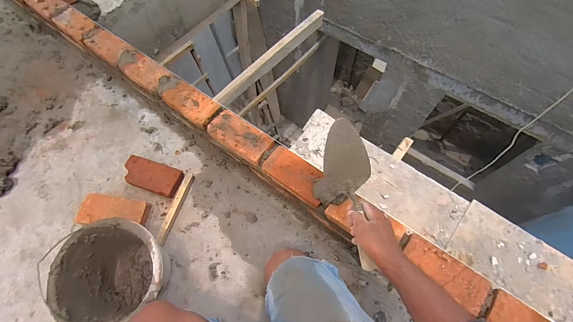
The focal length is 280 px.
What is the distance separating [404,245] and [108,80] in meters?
1.168

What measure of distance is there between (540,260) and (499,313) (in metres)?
0.853

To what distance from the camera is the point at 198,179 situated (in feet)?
2.911

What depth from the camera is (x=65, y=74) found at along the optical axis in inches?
42.93

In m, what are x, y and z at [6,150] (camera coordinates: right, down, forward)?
(-0.955, -0.036, 0.947)

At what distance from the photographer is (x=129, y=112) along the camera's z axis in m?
1.016

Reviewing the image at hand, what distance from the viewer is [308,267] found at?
619 millimetres

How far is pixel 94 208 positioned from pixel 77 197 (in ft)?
0.362

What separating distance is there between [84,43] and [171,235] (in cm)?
77.8

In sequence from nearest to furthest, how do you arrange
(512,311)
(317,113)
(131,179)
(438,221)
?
(512,311)
(131,179)
(438,221)
(317,113)

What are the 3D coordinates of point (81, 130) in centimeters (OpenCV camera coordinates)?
(-72.4, -10.9, 98.3)

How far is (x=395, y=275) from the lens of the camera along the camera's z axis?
0.437 meters

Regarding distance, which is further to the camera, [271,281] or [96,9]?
[96,9]

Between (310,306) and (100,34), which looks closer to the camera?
(310,306)

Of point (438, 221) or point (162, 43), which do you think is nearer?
point (438, 221)

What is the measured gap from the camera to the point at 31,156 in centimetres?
93.8

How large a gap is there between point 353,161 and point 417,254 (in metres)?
0.304

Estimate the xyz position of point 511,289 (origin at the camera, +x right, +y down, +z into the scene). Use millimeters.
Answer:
(922, 528, 1139)

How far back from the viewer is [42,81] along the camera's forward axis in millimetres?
1092

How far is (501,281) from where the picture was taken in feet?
3.801

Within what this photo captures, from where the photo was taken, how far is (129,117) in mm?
1002

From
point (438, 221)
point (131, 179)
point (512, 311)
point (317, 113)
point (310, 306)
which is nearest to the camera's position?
point (310, 306)

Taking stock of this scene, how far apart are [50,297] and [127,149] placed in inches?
19.21
